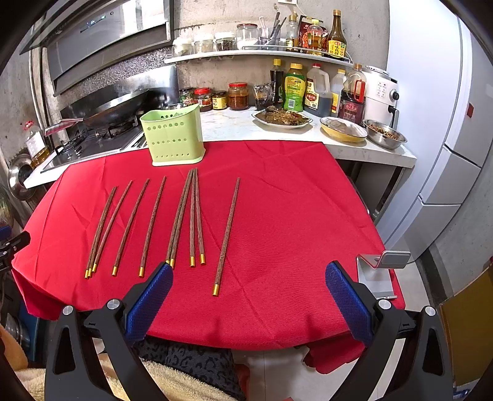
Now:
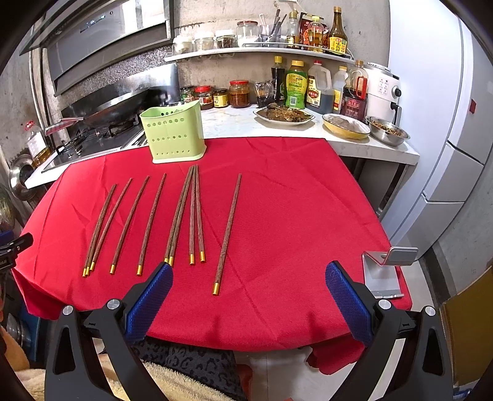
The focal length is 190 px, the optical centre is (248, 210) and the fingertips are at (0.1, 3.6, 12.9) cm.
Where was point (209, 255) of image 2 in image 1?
[209, 258]
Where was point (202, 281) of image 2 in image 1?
[202, 282]
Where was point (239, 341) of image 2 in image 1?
[238, 341]
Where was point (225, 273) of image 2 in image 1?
[224, 275]
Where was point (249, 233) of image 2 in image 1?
[248, 235]
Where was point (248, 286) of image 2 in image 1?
[247, 288]
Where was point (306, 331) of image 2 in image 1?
[302, 332]
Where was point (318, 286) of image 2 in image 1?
[317, 287]
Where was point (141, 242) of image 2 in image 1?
[143, 245]
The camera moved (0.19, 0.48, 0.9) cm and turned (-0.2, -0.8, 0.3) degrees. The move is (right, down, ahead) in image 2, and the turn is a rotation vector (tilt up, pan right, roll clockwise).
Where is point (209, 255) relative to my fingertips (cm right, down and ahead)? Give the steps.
In image 1: (209, 258)
Lens distortion: small
Corrected for the turn = (209, 258) rotated by (0.2, 0.8, -0.3) degrees = (212, 257)
Parallax in x = 212 - 209 = 3 px, too small to triangulate
Depth by eye: about 26.2 cm
Right of the camera: about -5.6 cm
Down from the camera: about 6.5 cm
From the fingertips = (right, down, depth) - fingertips = (-5.6, 6.5, 26.2) - (0.1, 3.6, 12.9) = (-5.7, 2.9, 13.3) cm
Would closing now pinch that exact spot? no
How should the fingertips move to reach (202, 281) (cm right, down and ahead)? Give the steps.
In image 1: (202, 282)
Lens distortion: small
Corrected for the turn = (202, 282) rotated by (0.2, 0.8, -0.3) degrees = (205, 281)
Parallax in x = 205 - 202 = 3 px, too small to triangulate
Depth by eye: about 23.4 cm
Right of the camera: about -6.1 cm
Down from the camera: about 9.3 cm
From the fingertips = (right, down, depth) - fingertips = (-6.1, 9.3, 23.4) - (0.1, 3.6, 12.9) = (-6.2, 5.7, 10.5) cm
Would closing now pinch that exact spot? no
